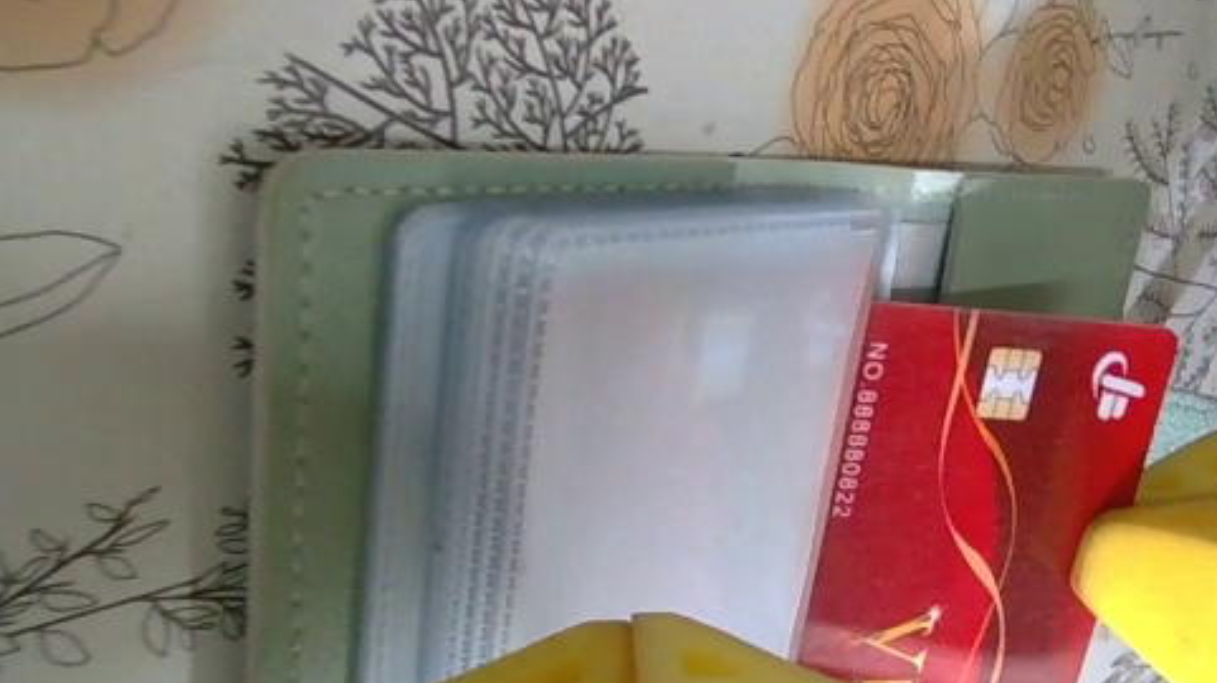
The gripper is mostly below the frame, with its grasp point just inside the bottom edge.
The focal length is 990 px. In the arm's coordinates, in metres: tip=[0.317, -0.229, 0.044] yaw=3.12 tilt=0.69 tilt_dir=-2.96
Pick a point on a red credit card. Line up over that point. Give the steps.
Red credit card: at (975, 504)
Going straight down, the gripper lands at: (543, 593)
Gap right in the image ≈ 0.073 m
Gap up in the image ≈ -0.013 m, after correcting for the viewing angle (in raw pixels, the point is above the landing spot)
Image right, in the arm's axes = (cos(yaw), sin(yaw)) = (cos(3.12), sin(3.12)) = (-1.000, 0.022)
Image up, in the arm's axes = (-sin(yaw), cos(yaw)) = (-0.022, -1.000)
Move = gap right × image right + gap up × image up = 0.073 × (-1.000, 0.022) + (-0.013) × (-0.022, -1.000) = (-0.073, 0.015) m
New position = tip + move = (0.317, -0.229) + (-0.073, 0.015) = (0.244, -0.214) m
Length of the move = √((-0.073)² + 0.015²) = 0.075 m
Lined up to begin with (within 0.02 m)? 0.075 ≥ 0.02, so no
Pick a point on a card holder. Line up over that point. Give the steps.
Card holder: at (315, 456)
Going straight down, the gripper lands at: (543, 593)
Gap right in the image ≈ -0.019 m
Gap up in the image ≈ 0.020 m
Image right, in the arm's axes = (cos(yaw), sin(yaw)) = (cos(3.12), sin(3.12)) = (-1.000, 0.022)
Image up, in the arm's axes = (-sin(yaw), cos(yaw)) = (-0.022, -1.000)
Move = gap right × image right + gap up × image up = -0.019 × (-1.000, 0.022) + 0.020 × (-0.022, -1.000) = (0.019, -0.020) m
New position = tip + move = (0.317, -0.229) + (0.019, -0.020) = (0.336, -0.249) m
Length of the move = √(0.019² + (-0.020)²) = 0.028 m
Lined up to begin with (within 0.02 m)? 0.028 ≥ 0.02, so no
